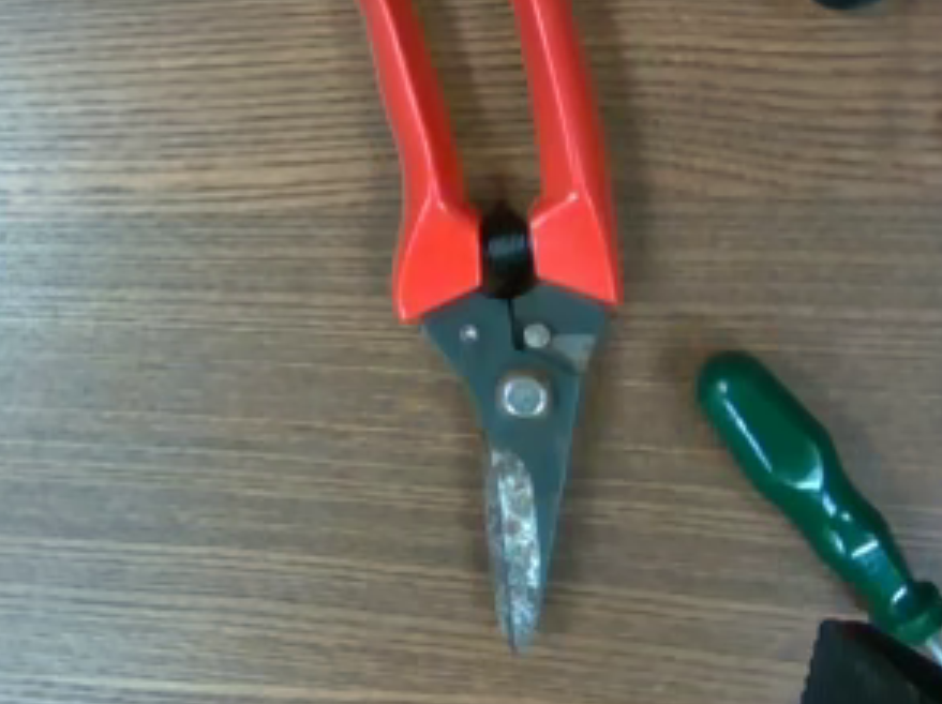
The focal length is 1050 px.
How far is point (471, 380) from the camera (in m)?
0.234
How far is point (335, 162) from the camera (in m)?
0.251
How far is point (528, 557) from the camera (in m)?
0.235
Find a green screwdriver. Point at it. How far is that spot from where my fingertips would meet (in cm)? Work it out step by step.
Where the fingertips would meet: pixel (354, 666), depth ≈ 9.5 cm
Green screwdriver: pixel (776, 442), depth ≈ 22.0 cm
Ahead = object depth − fingertip depth = 22.0 − 9.5 = 12.5 cm
Right of the fingertips ≈ 8.9 cm
Down from the fingertips ≈ -0.1 cm
Straight-line distance = √(ahead² + right² + down²) = √(12.5² + 8.9² + (-0.1)²) = 15.3 cm
